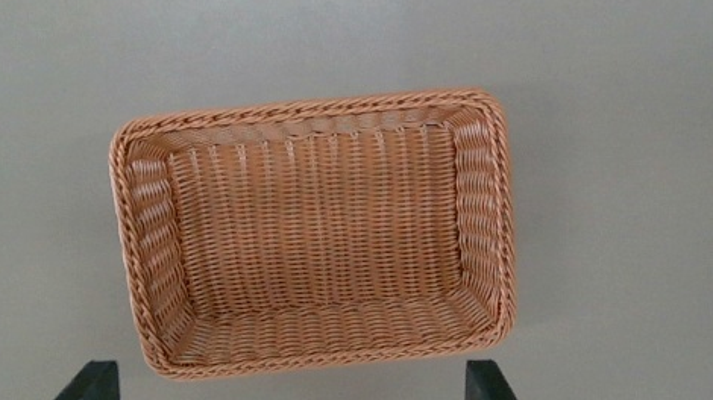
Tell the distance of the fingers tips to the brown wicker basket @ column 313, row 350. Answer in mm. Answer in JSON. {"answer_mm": 400}
